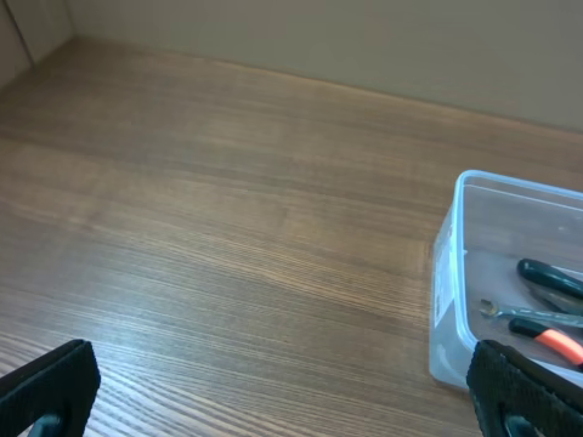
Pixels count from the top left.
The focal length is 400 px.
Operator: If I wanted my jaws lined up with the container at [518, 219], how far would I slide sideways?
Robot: Right 23.2 cm.
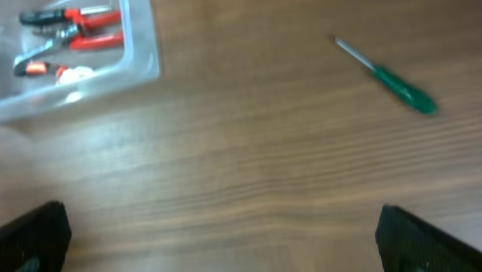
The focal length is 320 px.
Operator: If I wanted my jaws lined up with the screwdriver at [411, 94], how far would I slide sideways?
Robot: Right 19.9 cm.
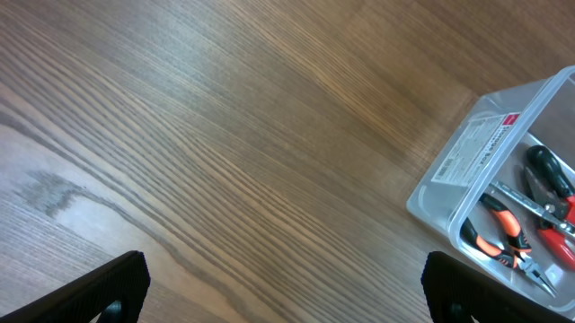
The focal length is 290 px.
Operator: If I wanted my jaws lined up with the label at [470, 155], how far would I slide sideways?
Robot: Right 16.9 cm.
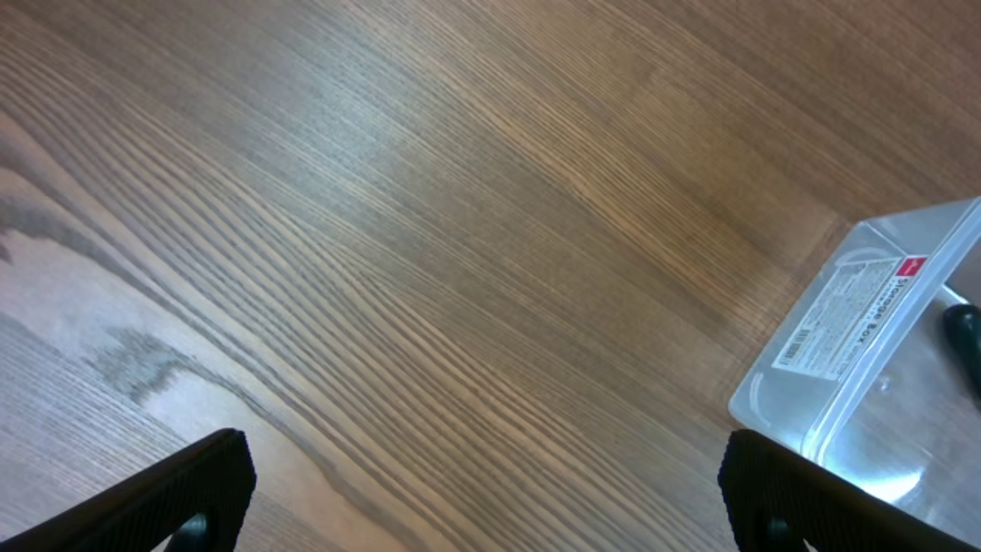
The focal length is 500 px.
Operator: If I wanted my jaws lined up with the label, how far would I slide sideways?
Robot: Right 20.4 cm.
